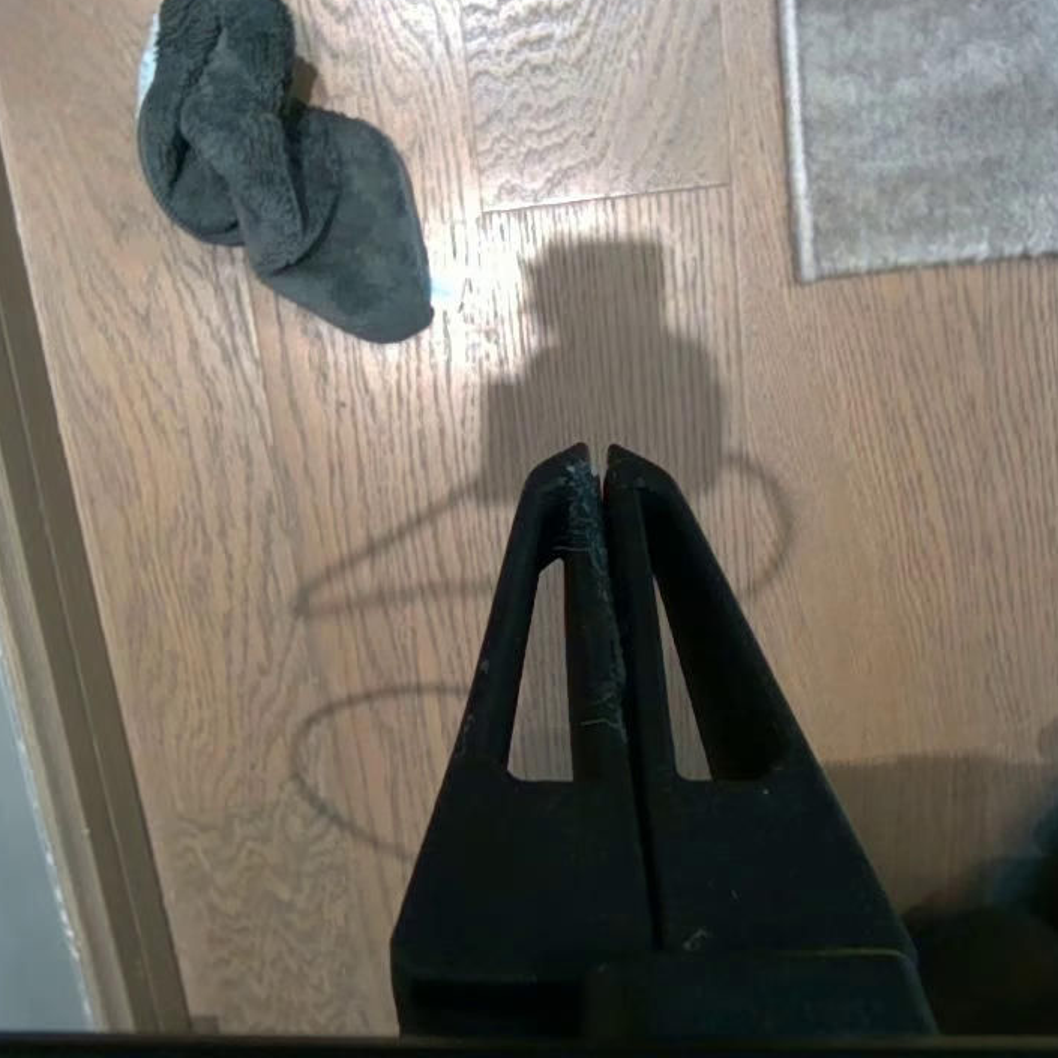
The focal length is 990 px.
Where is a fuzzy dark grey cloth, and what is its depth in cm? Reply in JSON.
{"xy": [276, 174], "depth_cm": 43.2}
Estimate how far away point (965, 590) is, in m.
0.542
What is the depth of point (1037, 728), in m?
0.560
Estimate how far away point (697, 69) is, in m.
0.481
